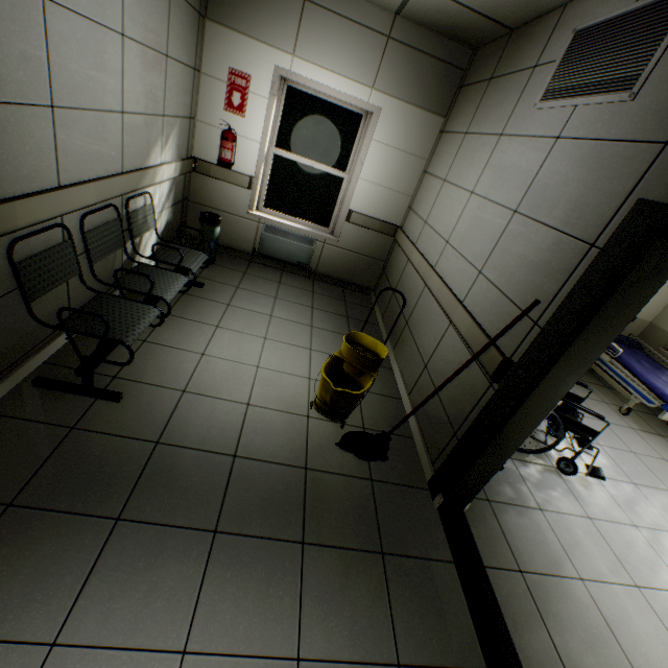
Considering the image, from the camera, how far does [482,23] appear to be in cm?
317

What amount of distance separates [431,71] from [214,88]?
8.60ft

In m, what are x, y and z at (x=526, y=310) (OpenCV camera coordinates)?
(1.16, -0.14, 2.01)

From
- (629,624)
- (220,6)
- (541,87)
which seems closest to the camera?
(629,624)

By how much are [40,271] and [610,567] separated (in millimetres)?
4442

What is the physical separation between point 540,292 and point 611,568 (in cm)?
221

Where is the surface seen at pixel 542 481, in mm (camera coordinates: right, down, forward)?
(1897, 1346, 3043)

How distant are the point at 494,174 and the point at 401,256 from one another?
72.4 inches

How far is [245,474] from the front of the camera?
2.19 m

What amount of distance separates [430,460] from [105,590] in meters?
2.15

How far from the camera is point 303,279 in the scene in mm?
5211

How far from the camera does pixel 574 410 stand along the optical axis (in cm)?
343

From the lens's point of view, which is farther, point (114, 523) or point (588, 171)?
point (588, 171)

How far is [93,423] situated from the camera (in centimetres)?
215

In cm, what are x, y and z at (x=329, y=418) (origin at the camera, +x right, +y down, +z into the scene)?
(-4, 69, 274)

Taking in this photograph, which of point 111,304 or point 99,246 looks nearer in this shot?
point 111,304

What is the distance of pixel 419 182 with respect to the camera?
4652 mm

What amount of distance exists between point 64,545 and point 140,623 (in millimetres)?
529

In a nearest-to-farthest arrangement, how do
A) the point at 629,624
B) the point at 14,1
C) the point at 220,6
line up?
the point at 14,1 < the point at 629,624 < the point at 220,6

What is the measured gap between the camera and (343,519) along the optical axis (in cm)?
214

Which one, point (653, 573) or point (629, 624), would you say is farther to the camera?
point (653, 573)

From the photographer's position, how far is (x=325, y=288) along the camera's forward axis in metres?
5.18

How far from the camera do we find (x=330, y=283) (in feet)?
17.6
